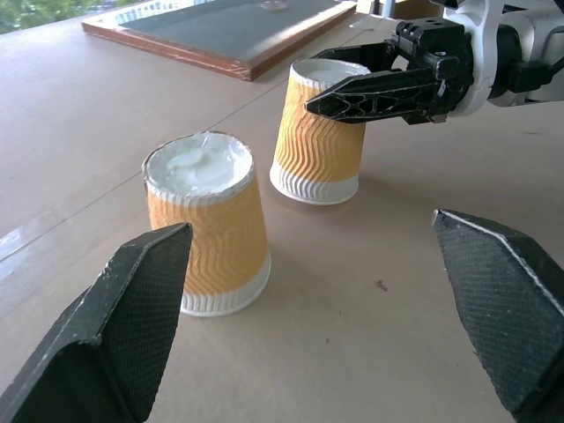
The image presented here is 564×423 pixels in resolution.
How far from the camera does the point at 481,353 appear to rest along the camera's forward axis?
8.0 centimetres

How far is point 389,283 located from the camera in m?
0.220

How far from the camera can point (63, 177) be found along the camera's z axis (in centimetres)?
28.5

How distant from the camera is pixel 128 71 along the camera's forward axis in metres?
0.442

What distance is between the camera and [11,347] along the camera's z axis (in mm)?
178

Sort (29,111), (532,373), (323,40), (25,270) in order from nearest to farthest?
(532,373) < (25,270) < (29,111) < (323,40)

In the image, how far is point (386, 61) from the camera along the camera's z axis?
0.268 metres

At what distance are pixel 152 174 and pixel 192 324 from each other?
0.085 metres

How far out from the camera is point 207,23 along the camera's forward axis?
0.544 metres

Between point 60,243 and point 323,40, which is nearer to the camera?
point 60,243

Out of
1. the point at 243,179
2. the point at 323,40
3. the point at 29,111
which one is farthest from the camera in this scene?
the point at 323,40

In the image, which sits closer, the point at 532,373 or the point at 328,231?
the point at 532,373

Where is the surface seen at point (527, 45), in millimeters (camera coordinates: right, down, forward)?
(155, -106, 218)

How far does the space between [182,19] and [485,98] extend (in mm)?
502

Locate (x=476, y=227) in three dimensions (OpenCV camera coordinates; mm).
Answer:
(44, 3, 79)

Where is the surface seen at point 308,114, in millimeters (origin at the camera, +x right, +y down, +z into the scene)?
(17, -64, 227)

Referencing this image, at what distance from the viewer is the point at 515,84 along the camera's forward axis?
219mm

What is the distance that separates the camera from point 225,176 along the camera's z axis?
0.166m

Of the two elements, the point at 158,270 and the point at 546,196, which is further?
the point at 546,196

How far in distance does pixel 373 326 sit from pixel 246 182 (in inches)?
4.28

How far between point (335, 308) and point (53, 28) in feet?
2.067

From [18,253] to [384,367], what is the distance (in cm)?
23.7

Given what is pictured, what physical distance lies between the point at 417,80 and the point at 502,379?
0.180 metres
